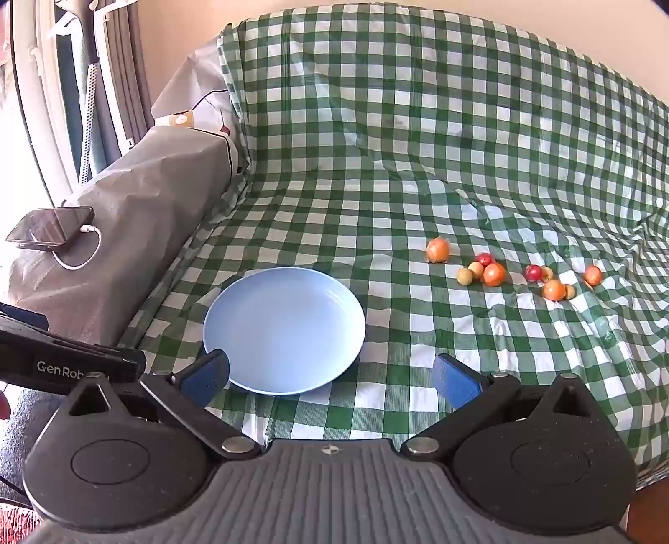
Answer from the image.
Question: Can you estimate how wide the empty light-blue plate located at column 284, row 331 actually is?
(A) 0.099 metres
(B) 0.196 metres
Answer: B

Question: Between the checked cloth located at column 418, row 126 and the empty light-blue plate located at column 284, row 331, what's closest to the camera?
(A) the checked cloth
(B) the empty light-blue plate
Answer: B

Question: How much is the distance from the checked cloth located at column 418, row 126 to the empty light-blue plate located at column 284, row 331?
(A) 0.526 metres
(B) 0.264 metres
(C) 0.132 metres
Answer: A

